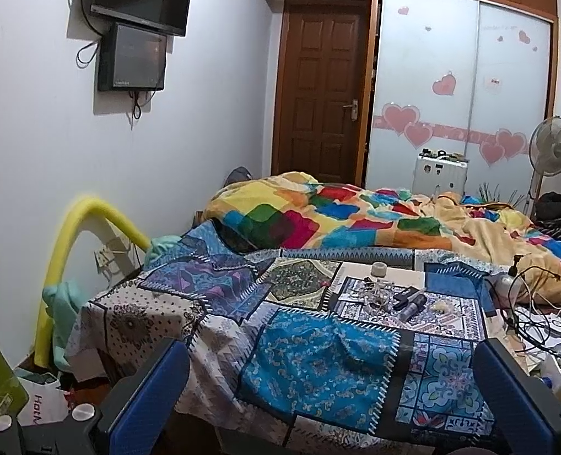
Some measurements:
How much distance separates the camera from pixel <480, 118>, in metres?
2.1 m
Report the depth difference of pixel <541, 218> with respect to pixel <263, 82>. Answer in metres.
-1.7 m
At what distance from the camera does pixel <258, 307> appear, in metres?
0.7 m
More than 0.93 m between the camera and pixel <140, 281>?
no
